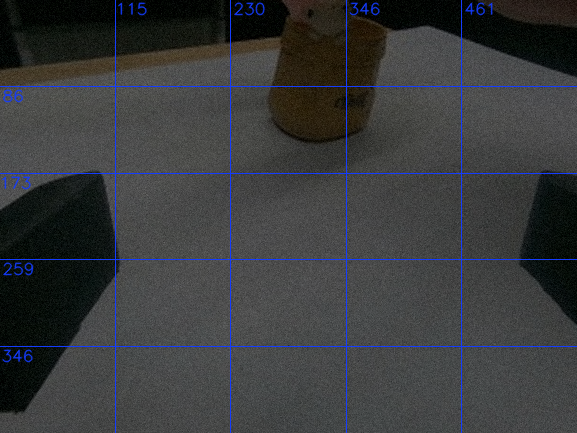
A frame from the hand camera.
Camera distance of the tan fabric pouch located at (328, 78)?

About 285 millimetres

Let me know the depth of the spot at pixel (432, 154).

About 319 millimetres

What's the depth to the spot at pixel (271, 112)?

About 321 millimetres

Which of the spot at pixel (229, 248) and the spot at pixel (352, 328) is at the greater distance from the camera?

The spot at pixel (229, 248)

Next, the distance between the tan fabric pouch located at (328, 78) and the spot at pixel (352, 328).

About 178 millimetres

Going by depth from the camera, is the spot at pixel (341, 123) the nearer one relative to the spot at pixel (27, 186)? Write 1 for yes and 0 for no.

0

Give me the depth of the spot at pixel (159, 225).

About 223 millimetres

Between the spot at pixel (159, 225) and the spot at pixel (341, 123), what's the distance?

About 158 millimetres

